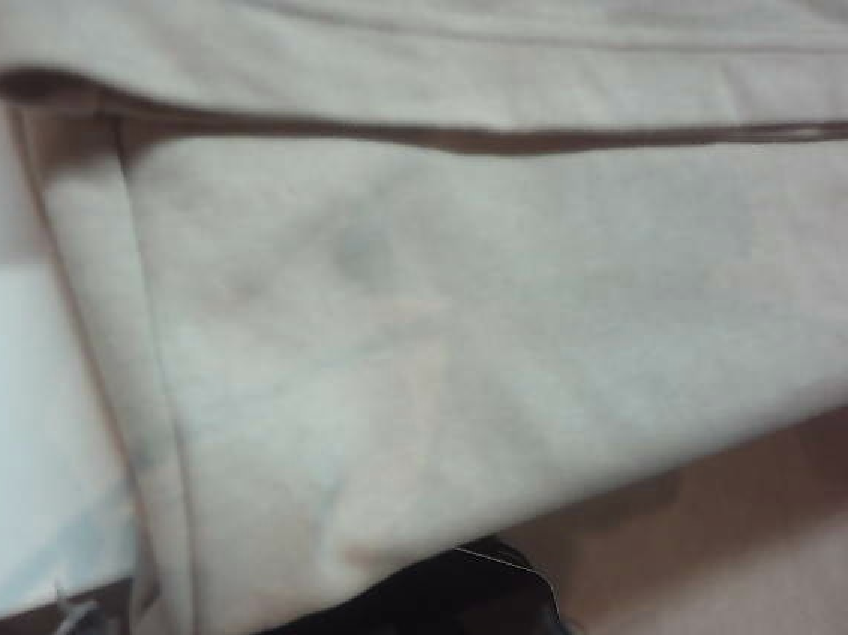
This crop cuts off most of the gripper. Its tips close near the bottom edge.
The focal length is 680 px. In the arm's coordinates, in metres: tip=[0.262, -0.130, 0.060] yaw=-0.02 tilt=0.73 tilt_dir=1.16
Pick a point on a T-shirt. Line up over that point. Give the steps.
T-shirt: at (101, 345)
Going straight down, the gripper lands at: (279, 599)
Offset right in the picture: about -0.033 m
Offset up in the picture: about 0.044 m
Picture right, in the arm's axes = (cos(yaw), sin(yaw)) = (cos(-0.02), sin(-0.02)) = (1.000, -0.020)
Picture up, in the arm's axes = (-sin(yaw), cos(yaw)) = (0.020, 1.000)
Move = offset right * picture right + offset up * picture up = -0.033 * (1.000, -0.020) + 0.044 * (0.020, 1.000) = (-0.032, 0.045) m
Target = tip + move = (0.262, -0.130) + (-0.032, 0.045) = (0.230, -0.085) m
Length of the move = sqrt((-0.032)^2 + 0.045^2) = 0.055 m
Lined up to begin with (within 0.02 m)? 0.055 >= 0.02, so no
